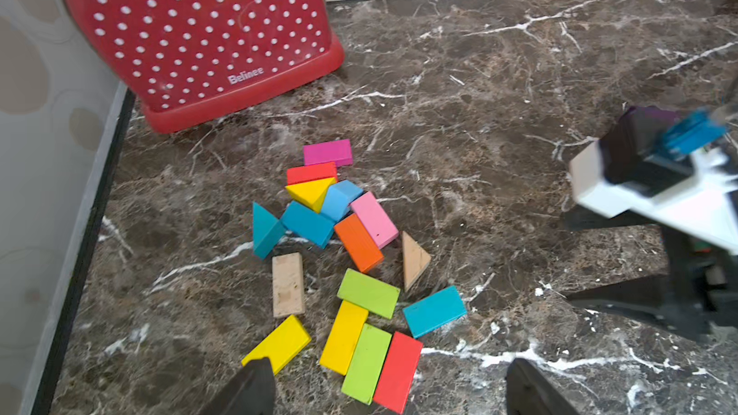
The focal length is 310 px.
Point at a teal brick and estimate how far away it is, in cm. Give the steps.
Pixel: (433, 311)
Endpoints: (408, 324), (461, 298)
Span in pixels = √((461 − 408)² + (324 − 298)²) = 59 px
Actual span ≈ 5.9 cm
Distance from the camera = focal length × actual span ÷ span in pixels = 310 × 5.9 ÷ 59 = 31.0 cm
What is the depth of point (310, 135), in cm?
41.8
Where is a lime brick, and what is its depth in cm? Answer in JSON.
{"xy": [366, 363], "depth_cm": 29.1}
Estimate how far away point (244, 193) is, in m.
0.384
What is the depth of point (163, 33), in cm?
31.9
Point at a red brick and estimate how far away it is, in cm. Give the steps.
Pixel: (398, 371)
Endpoints: (382, 368), (413, 378)
Span in pixels = √((413 − 382)² + (378 − 368)²) = 33 px
Actual span ≈ 3.0 cm
Distance from the camera = focal length × actual span ÷ span in pixels = 310 × 3.0 ÷ 33 = 28.2 cm
